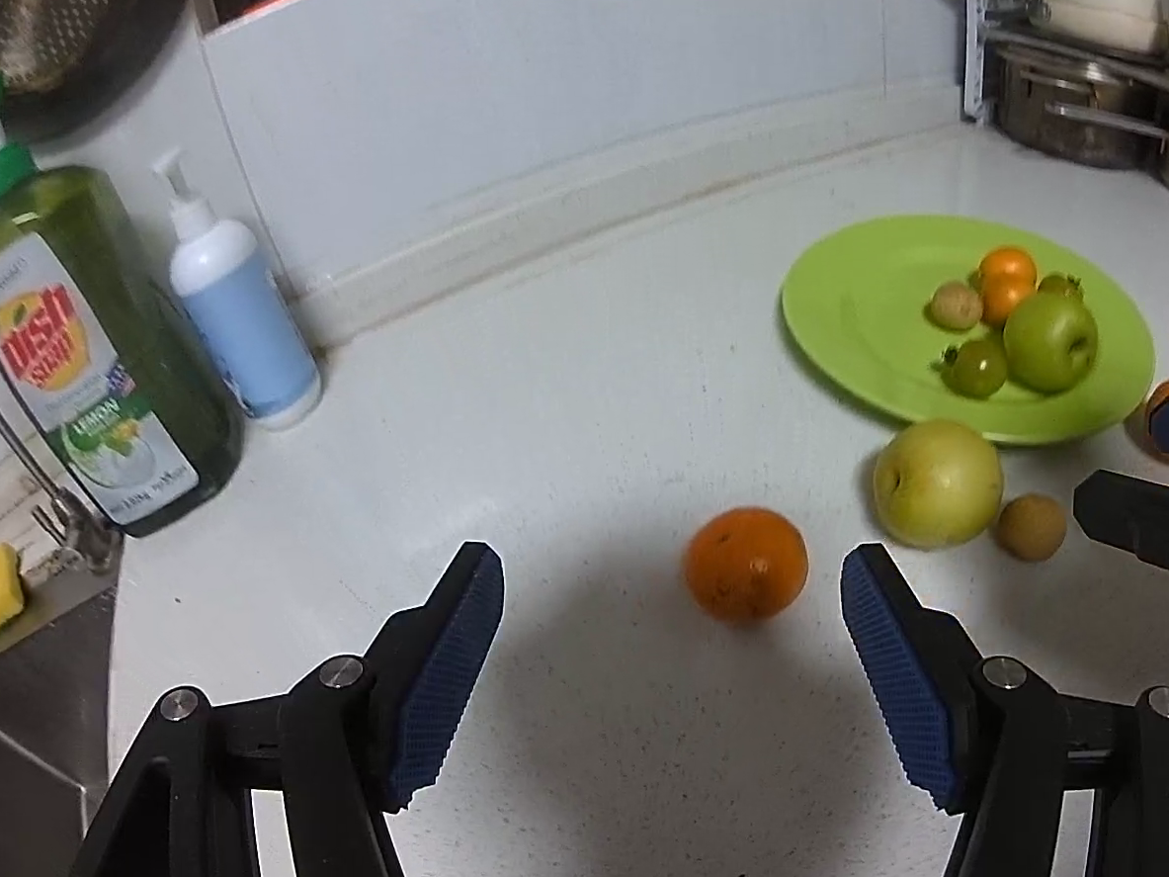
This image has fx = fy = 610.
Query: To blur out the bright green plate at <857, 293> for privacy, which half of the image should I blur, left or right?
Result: right
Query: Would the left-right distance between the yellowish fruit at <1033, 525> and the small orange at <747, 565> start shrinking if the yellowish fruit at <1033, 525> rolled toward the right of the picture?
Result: no
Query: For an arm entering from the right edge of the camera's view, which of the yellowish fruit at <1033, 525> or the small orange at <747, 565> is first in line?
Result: the yellowish fruit
